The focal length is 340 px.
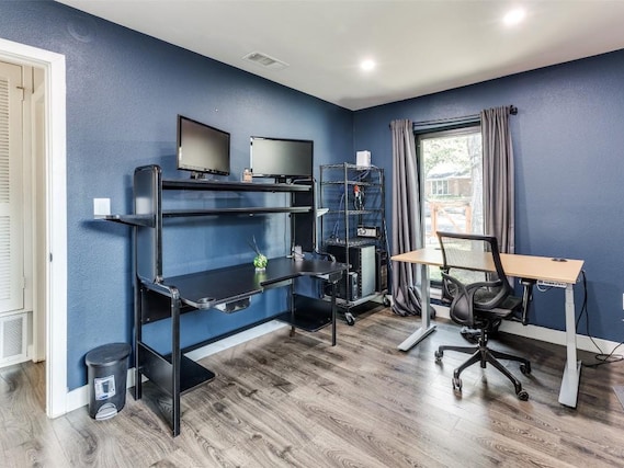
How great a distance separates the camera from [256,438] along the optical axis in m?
1.84

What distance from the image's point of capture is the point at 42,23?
1.99 meters

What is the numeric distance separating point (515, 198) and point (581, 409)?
6.02 ft

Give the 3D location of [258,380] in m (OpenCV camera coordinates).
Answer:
(-0.38, 1.05, 2.42)

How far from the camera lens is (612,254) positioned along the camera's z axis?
8.70 ft

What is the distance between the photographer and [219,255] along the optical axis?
2870mm

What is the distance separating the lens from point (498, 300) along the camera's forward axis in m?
2.22

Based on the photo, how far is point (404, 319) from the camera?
361cm

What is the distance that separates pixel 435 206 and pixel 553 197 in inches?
45.8

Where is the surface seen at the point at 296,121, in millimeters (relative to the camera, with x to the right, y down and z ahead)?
(-157, -1185, 3552)

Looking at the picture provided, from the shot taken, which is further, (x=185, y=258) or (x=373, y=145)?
(x=373, y=145)

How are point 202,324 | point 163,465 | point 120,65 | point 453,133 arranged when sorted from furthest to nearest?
point 453,133
point 202,324
point 120,65
point 163,465

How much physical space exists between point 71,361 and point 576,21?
3.90m

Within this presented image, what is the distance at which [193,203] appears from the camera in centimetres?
269

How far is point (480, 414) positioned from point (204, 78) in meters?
3.09

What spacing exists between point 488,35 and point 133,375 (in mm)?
3483

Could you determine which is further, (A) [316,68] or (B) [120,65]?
(A) [316,68]

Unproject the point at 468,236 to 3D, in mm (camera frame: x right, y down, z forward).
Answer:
(1059, 15, 2236)

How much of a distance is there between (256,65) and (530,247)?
297cm

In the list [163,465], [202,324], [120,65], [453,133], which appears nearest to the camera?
[163,465]

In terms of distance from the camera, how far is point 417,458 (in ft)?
5.42

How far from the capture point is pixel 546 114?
2935 mm
